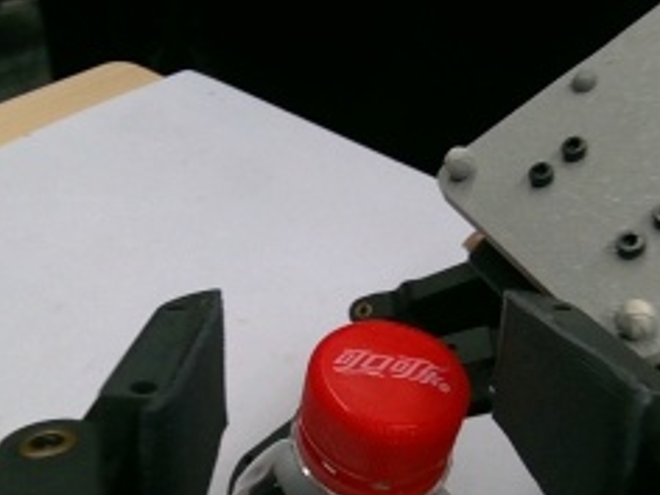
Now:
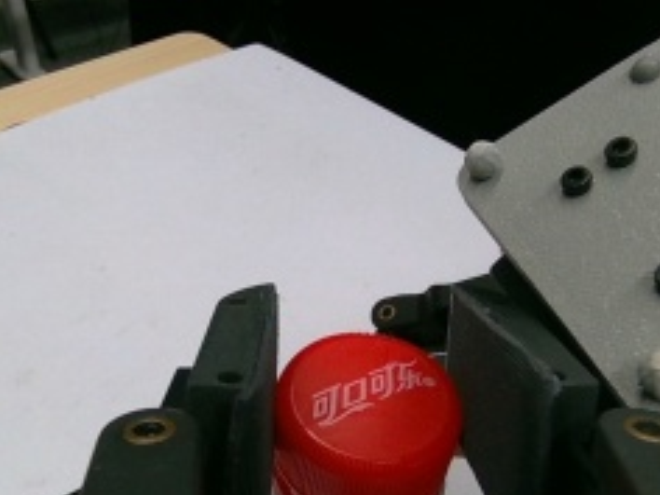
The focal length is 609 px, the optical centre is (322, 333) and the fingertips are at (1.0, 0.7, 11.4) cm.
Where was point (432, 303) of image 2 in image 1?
[405, 297]
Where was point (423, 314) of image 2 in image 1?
[398, 308]
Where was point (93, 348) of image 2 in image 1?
[60, 387]
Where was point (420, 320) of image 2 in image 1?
[397, 313]
